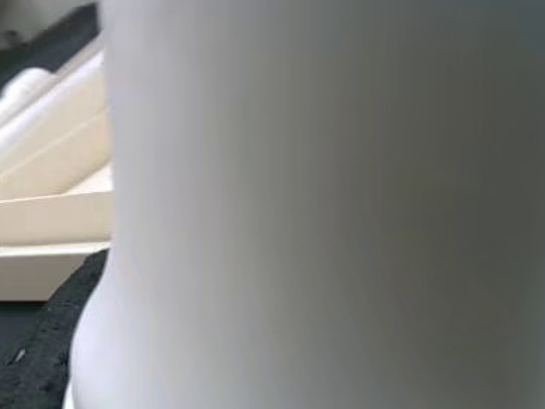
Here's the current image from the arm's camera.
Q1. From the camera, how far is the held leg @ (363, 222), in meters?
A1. 0.091m.

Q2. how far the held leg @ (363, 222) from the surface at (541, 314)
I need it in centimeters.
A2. It comes to 2.8cm.

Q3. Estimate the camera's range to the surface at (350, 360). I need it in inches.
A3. I'd say 2.9in.

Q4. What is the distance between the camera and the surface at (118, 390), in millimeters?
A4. 67mm, roughly.

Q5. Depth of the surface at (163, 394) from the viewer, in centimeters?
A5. The depth is 6.6cm.

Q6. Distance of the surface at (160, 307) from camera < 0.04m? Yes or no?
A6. no

